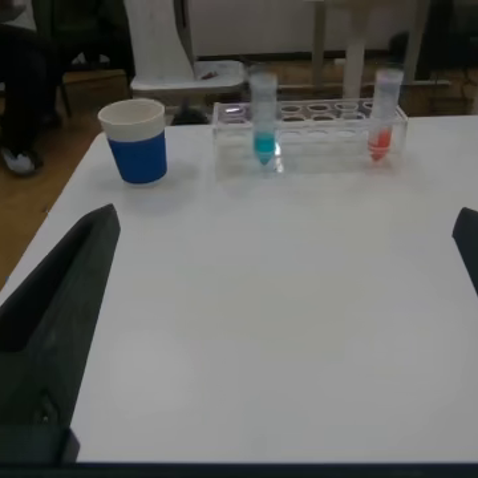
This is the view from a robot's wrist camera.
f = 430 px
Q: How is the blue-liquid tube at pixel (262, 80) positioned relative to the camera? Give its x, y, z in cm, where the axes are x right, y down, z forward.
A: (1.0, -18.6, 50.5)
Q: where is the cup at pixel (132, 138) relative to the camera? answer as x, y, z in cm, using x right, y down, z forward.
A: (-13.9, -11.3, 49.0)
